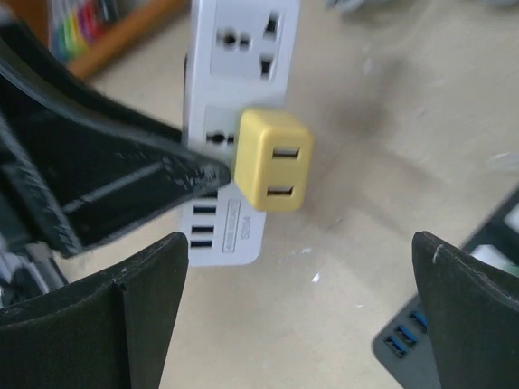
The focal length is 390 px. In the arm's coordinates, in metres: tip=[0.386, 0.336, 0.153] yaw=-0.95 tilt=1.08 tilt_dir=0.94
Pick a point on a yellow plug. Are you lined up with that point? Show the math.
Yellow plug: pixel (273, 154)
Going straight down, the gripper lands at: (400, 239)
Offset right in the picture ~ -0.021 m
Offset up in the picture ~ 0.037 m
Picture right, in the arm's axes = (cos(yaw), sin(yaw)) = (cos(-0.95), sin(-0.95)) = (0.582, -0.813)
Picture up, in the arm's axes = (-sin(yaw), cos(yaw)) = (0.813, 0.582)
Move = offset right * picture right + offset up * picture up = -0.021 * (0.582, -0.813) + 0.037 * (0.813, 0.582) = (0.018, 0.039) m
Target = tip + move = (0.386, 0.336) + (0.018, 0.039) = (0.404, 0.375) m
Distance to move = sqrt(0.018**2 + 0.039**2) = 0.043 m
Lined up (within 0.02 m)? 0.043 >= 0.02, so no
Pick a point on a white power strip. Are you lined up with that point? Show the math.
White power strip: pixel (244, 14)
Going straight down, the gripper lands at: (400, 239)
Offset right in the picture ~ -0.035 m
Offset up in the picture ~ 0.105 m
Picture right, in the arm's axes = (cos(yaw), sin(yaw)) = (cos(-0.95), sin(-0.95)) = (0.582, -0.813)
Picture up, in the arm's axes = (-sin(yaw), cos(yaw)) = (0.813, 0.582)
Move = offset right * picture right + offset up * picture up = -0.035 * (0.582, -0.813) + 0.105 * (0.813, 0.582) = (0.065, 0.090) m
Target = tip + move = (0.386, 0.336) + (0.065, 0.090) = (0.451, 0.426) m
Distance to move = sqrt(0.065**2 + 0.090**2) = 0.111 m
Lined up (within 0.02 m)? 0.111 >= 0.02, so no
